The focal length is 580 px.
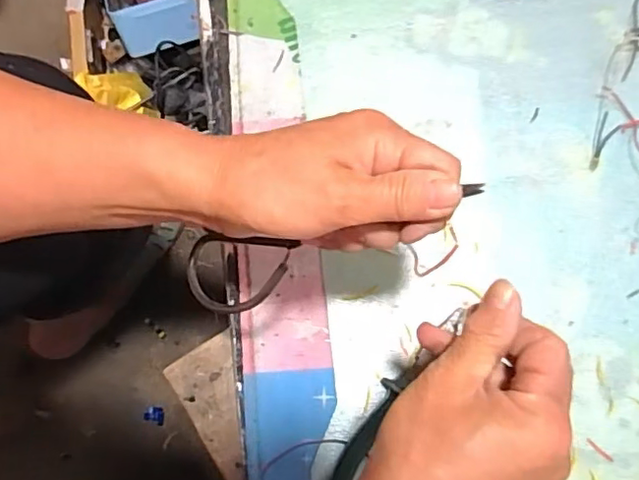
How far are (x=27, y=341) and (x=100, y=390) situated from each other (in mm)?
106

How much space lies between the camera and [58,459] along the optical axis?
2.355 feet

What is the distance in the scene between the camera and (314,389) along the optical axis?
438 millimetres

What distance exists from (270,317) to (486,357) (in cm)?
23.1

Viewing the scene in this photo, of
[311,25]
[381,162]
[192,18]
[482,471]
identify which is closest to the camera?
[482,471]

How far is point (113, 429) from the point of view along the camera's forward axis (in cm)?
72.2

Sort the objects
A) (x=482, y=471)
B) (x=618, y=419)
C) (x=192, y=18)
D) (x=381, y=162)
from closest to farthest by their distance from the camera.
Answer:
(x=482, y=471), (x=381, y=162), (x=618, y=419), (x=192, y=18)

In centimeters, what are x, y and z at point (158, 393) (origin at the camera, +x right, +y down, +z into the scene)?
(-19.6, 19.0, 72.4)

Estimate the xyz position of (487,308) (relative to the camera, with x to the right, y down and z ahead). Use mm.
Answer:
(77, 31, 260)

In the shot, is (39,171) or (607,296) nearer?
(39,171)

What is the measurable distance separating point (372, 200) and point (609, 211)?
0.291 m

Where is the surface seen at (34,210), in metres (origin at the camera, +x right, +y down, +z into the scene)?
(-0.134, -0.014, 0.287)

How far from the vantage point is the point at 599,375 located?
427mm

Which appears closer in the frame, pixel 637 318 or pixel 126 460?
pixel 637 318

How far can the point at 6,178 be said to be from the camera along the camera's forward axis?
0.279 meters

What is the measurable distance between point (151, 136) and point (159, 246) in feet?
1.592

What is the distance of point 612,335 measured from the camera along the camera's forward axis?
17.05 inches

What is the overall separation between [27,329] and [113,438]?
0.547 ft

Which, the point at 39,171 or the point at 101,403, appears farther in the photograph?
the point at 101,403

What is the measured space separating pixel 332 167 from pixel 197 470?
1.818 ft

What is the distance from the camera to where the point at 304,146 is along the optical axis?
255 mm

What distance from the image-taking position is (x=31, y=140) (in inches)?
10.84

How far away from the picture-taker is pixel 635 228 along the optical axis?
450mm
